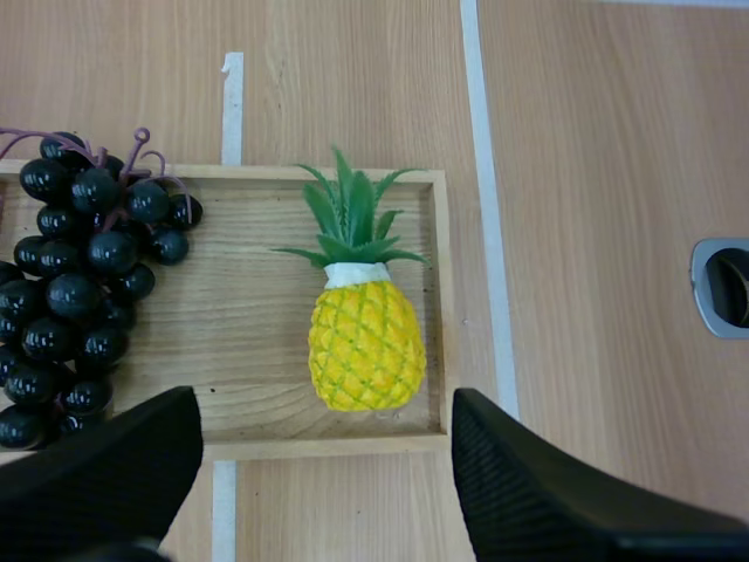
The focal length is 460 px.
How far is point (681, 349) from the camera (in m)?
0.292
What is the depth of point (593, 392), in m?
0.280
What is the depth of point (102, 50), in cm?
29.1
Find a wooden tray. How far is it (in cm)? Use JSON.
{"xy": [252, 314], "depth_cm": 26.0}
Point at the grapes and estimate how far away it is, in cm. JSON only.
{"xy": [81, 281], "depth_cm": 20.6}
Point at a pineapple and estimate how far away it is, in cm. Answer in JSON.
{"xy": [363, 340], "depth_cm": 20.6}
